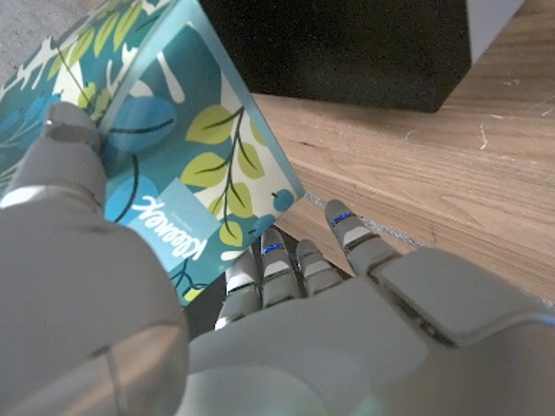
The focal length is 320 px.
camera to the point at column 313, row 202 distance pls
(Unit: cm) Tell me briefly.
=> It's 53.7 cm away.
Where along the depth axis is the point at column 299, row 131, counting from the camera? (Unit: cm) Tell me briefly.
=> It's roughly 39.4 cm from the lens.
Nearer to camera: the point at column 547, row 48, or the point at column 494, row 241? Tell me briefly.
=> The point at column 547, row 48 is the nearer one.
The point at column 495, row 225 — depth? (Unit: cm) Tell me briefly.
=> That's 26.0 cm.
